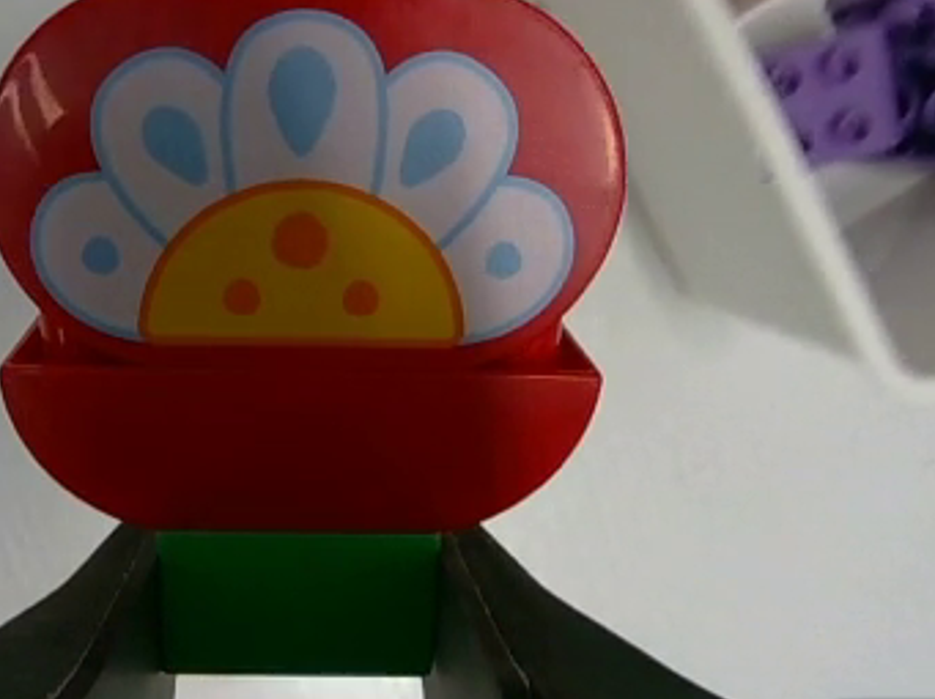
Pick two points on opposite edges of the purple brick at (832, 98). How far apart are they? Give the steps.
True span ~ 2.9 cm
Edge pixels: (824, 40), (840, 157)
Span in pixels = sqrt((840 - 824)**2 + (157 - 40)**2) = 118 px
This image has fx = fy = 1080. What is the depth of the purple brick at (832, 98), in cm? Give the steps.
Depth = focal length * true span / span in pixels = 1080 * 2.9 / 118 = 26.5 cm
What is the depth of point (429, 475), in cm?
11.6
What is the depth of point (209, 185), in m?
0.10
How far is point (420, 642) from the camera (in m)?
0.12
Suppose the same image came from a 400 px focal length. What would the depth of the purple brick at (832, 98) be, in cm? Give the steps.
Depth = focal length * true span / span in pixels = 400 * 2.9 / 118 = 9.8 cm
